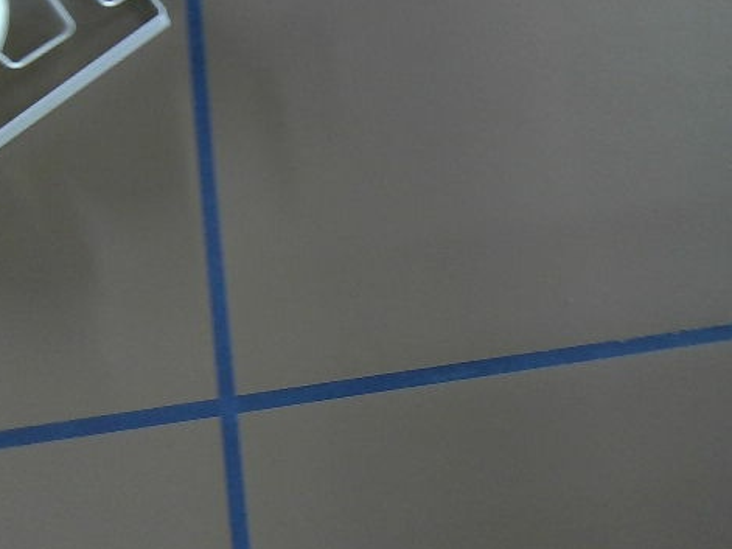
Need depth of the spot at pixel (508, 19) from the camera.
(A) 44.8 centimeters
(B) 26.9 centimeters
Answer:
A
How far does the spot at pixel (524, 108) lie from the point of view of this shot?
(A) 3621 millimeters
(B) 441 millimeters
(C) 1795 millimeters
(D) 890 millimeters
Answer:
B
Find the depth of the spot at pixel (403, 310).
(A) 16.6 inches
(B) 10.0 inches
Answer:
A
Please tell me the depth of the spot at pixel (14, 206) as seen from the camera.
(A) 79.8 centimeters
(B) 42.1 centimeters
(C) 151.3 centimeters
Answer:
B
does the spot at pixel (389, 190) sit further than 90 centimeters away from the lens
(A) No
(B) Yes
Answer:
A
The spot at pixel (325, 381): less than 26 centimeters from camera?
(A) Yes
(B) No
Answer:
B
